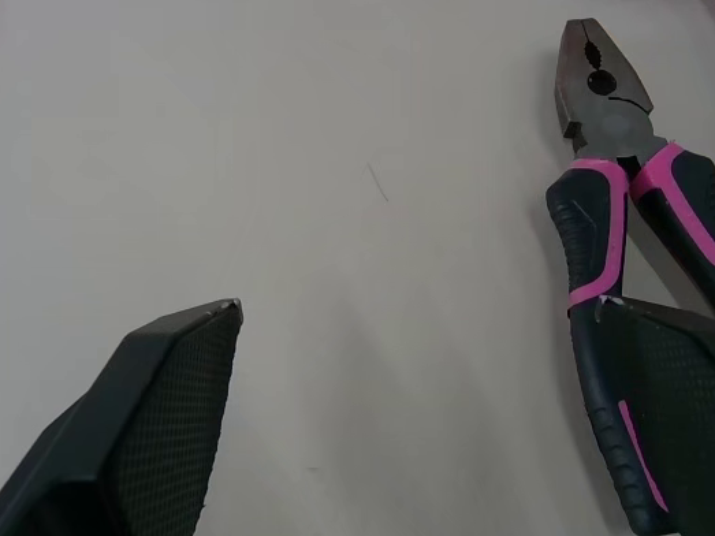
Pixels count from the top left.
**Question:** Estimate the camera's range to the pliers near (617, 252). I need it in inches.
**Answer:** Approximately 5.5 in

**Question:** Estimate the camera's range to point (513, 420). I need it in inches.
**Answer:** Approximately 5.9 in

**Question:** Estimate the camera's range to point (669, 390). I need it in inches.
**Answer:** Approximately 3.0 in

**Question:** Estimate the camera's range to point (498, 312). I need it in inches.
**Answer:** Approximately 6.4 in

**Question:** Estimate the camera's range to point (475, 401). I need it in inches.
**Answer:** Approximately 6.1 in

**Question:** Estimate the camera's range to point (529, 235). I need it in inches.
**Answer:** Approximately 6.7 in

